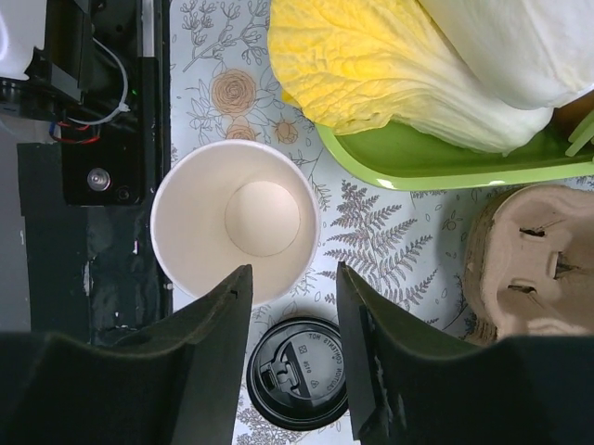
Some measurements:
**Question:** Give the depth of point (257, 136) relative to the camera. Measure in inches.
**Answer:** ~12.2 inches

**Question:** Give the 3D distance separating point (418, 248) and the brown pulp cup carrier located at (535, 260). Measure in inches.
**Answer:** ~3.4 inches

**Question:** does the brown pulp cup carrier located at (535, 260) exceed 20 inches in distance from the camera
**Answer:** Nope

**Question:** So how far is the lidless white paper cup located at (235, 219) from the loose black round lid located at (299, 372)? Measure in inches.
**Answer:** ~5.5 inches

**Question:** Please tell me the depth of point (35, 123) as seen from the camera. Measure in inches.
**Answer:** ~12.5 inches

**Question:** How big is the depth gap between the lidless white paper cup located at (235, 219) and point (218, 343)? Measure in inches.
**Answer:** ~8.4 inches

**Question:** Which is closer: point (206, 185), the loose black round lid located at (299, 372)?
**Answer:** Point (206, 185)

**Question:** What's the distance to point (517, 118) from the camera position? Measure in inches.
**Answer:** ~9.0 inches

